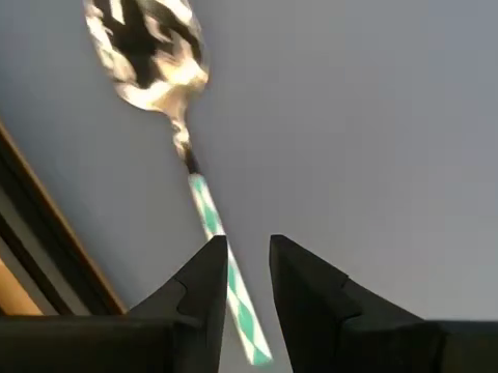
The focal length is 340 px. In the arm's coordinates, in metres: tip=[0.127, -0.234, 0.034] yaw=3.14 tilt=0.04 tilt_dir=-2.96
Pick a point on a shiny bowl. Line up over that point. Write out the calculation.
Shiny bowl: pixel (147, 52)
Going straight down, the gripper lands at: (236, 207)
Error right in the image: about -0.032 m
Error up in the image: about 0.062 m
Image right, in the arm's axes = (cos(yaw), sin(yaw)) = (cos(3.14), sin(3.14)) = (-1.000, 0.002)
Image up, in the arm's axes = (-sin(yaw), cos(yaw)) = (-0.002, -1.000)
Move = error right * image right + error up * image up = -0.032 * (-1.000, 0.002) + 0.062 * (-0.002, -1.000) = (0.032, -0.062) m
New position = tip + move = (0.127, -0.234) + (0.032, -0.062) = (0.159, -0.296) m
Distance to move = sqrt(0.032^2 + (-0.062)^2) = 0.070 m
Lined up already (within 0.02 m)? 0.070 >= 0.02, so no
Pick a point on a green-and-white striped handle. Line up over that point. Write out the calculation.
Green-and-white striped handle: pixel (211, 220)
Going straight down, the gripper lands at: (236, 207)
Error right in the image: about -0.011 m
Error up in the image: about -0.006 m
Image right, in the arm's axes = (cos(yaw), sin(yaw)) = (cos(3.14), sin(3.14)) = (-1.000, 0.002)
Image up, in the arm's axes = (-sin(yaw), cos(yaw)) = (-0.002, -1.000)
Move = error right * image right + error up * image up = -0.011 * (-1.000, 0.002) + (-0.006) * (-0.002, -1.000) = (0.011, 0.006) m
New position = tip + move = (0.127, -0.234) + (0.011, 0.006) = (0.138, -0.228) m
Distance to move = sqrt(0.011^2 + 0.006^2) = 0.013 m
Lined up already (within 0.02 m)? 0.013 < 0.02, so yes
